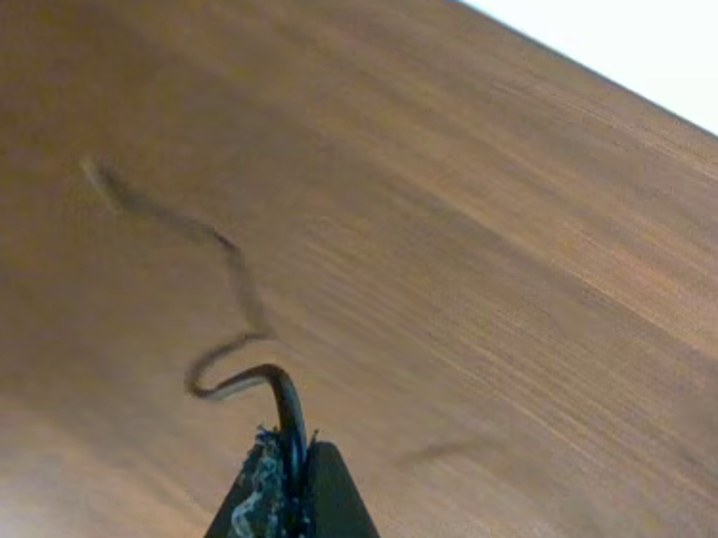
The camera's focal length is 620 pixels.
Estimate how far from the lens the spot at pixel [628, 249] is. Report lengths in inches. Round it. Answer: ~18 inches.
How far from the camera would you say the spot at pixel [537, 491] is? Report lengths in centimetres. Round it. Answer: ~43 centimetres.
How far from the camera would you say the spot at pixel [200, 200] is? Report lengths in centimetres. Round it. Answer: ~45 centimetres.
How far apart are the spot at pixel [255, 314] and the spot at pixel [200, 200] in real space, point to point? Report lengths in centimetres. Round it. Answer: ~9 centimetres.
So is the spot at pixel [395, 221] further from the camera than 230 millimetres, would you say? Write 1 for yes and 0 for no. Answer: 1
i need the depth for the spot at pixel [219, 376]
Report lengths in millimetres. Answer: ~425 millimetres.
